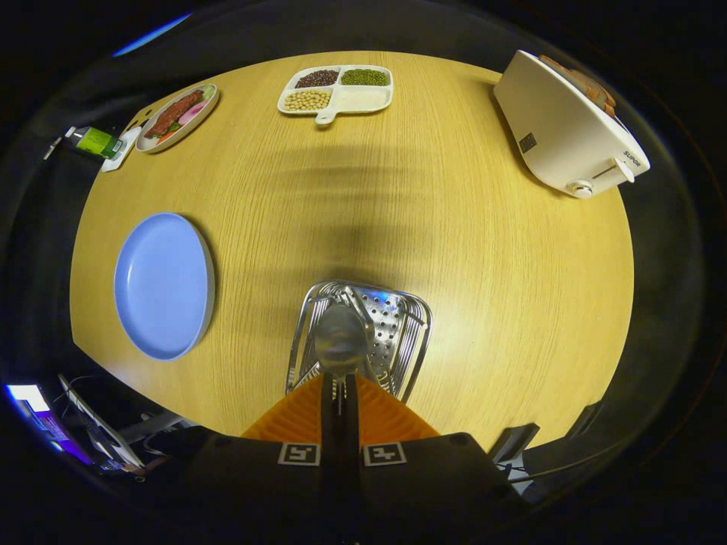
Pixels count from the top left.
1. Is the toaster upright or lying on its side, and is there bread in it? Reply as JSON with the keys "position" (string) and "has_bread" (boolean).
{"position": "upright", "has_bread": true}
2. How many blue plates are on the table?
There is one blue plate.
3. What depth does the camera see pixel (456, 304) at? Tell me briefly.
That's 22.6 cm.
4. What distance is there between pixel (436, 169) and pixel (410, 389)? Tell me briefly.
About 26.3 cm, straight-line.
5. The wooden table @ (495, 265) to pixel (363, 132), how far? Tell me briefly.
My estimate is 23.2 cm.
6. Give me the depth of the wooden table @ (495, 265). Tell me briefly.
22.7 cm, roughly.
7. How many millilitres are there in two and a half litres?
There are 2,500 millilitres in two and a half litres.
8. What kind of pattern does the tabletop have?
It has a fine, streaky wood-grain pattern.
